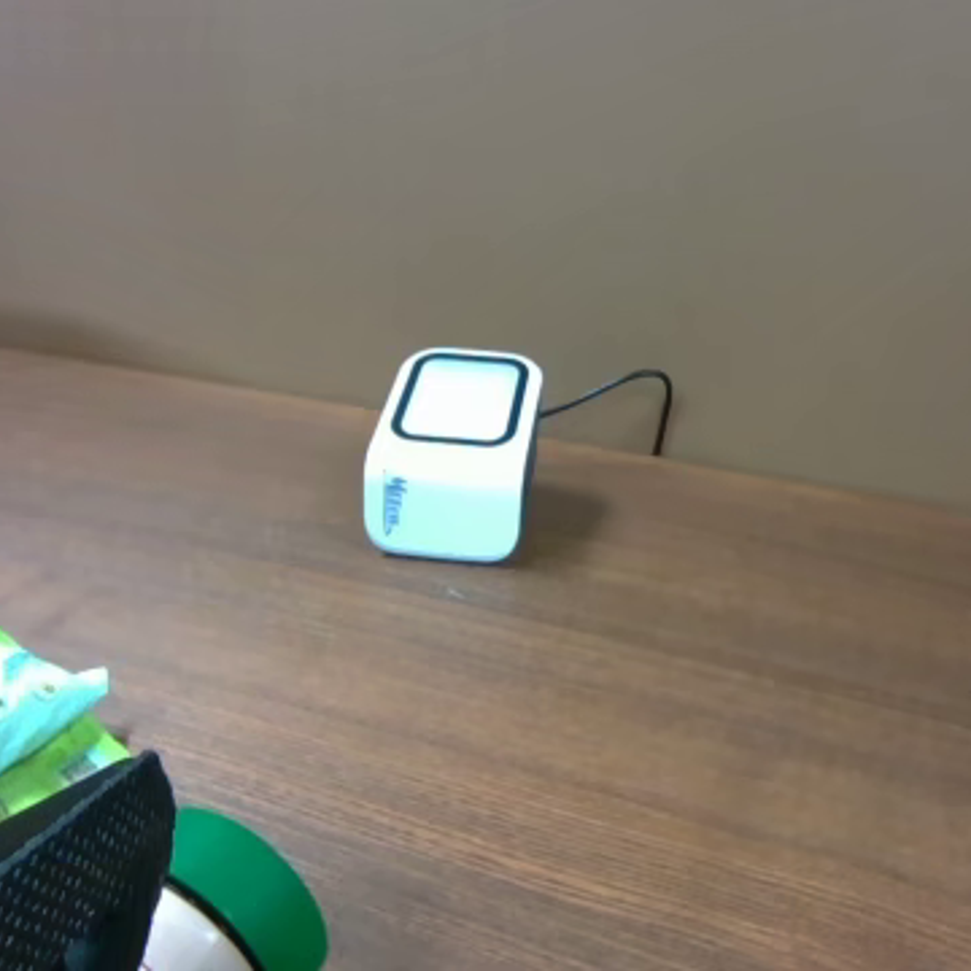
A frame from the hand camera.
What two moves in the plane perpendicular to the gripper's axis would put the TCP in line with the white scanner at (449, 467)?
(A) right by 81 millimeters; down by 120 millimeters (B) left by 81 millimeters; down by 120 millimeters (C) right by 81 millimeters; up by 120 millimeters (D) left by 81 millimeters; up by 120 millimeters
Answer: B
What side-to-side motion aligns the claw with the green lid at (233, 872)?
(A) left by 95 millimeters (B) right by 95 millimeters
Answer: A
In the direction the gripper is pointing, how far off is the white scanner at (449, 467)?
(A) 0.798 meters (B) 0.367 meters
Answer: B
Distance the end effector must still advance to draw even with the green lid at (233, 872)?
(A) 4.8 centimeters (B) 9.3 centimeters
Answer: B
